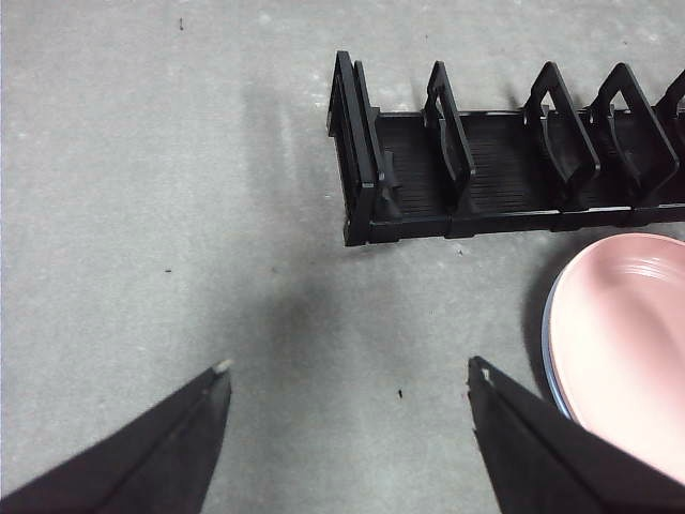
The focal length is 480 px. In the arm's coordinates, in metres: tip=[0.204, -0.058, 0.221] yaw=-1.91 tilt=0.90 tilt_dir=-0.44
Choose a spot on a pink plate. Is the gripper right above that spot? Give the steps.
Pink plate: at (617, 318)
Going straight down, the gripper lands at: (312, 476)
Gap right in the picture ≈ 0.223 m
Gap up in the picture ≈ 0.110 m
Picture right, in the arm's axes = (cos(yaw), sin(yaw)) = (cos(-1.91), sin(-1.91)) = (-0.333, -0.943)
Picture up, in the arm's axes = (-sin(yaw), cos(yaw)) = (0.943, -0.333)
Move = gap right × picture right + gap up × picture up = 0.223 × (-0.333, -0.943) + 0.110 × (0.943, -0.333) = (0.029, -0.247) m
New position = tip + move = (0.204, -0.058) + (0.029, -0.247) = (0.233, -0.305) m
Length of the move = √(0.029² + (-0.247)²) = 0.249 m
Lined up (within 0.02 m)? 0.249 ≥ 0.02, so no
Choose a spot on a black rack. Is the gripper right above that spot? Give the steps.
Black rack: at (439, 170)
Going straight down, the gripper lands at: (312, 476)
Gap right in the picture ≈ 0.096 m
Gap up in the picture ≈ 0.230 m
Picture right, in the arm's axes = (cos(yaw), sin(yaw)) = (cos(-1.91), sin(-1.91)) = (-0.333, -0.943)
Picture up, in the arm's axes = (-sin(yaw), cos(yaw)) = (0.943, -0.333)
Move = gap right × picture right + gap up × picture up = 0.096 × (-0.333, -0.943) + 0.230 × (0.943, -0.333) = (0.185, -0.167) m
New position = tip + move = (0.204, -0.058) + (0.185, -0.167) = (0.389, -0.225) m
Length of the move = √(0.185² + (-0.167)²) = 0.249 m
Lined up (within 0.02 m)? 0.249 ≥ 0.02, so no
